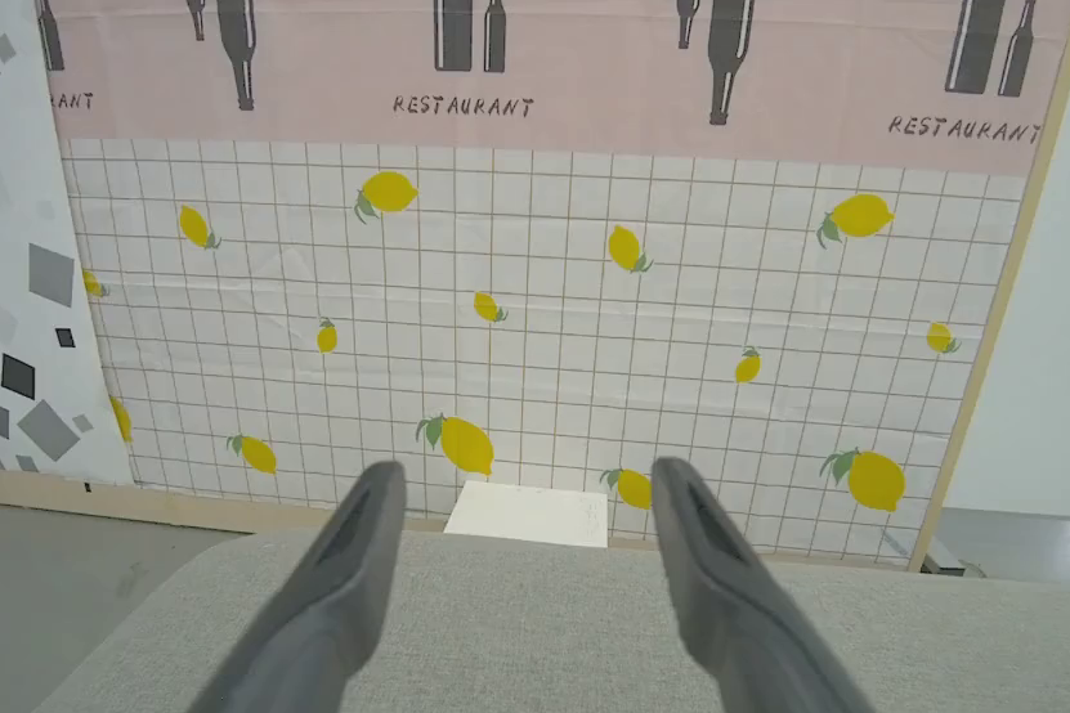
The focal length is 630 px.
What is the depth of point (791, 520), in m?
0.933
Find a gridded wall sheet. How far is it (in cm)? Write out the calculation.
Location: (634, 308)
Opposite edges: (93, 310), (970, 371)
Size in pixels = √((970 - 93)² + (371 - 310)²) = 879 px
True size ≈ 126.1 cm
Depth = focal length × true size / size in pixels = 630 × 126.1 / 879 = 90.4 cm
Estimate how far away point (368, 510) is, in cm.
9.5
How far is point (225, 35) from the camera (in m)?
0.774
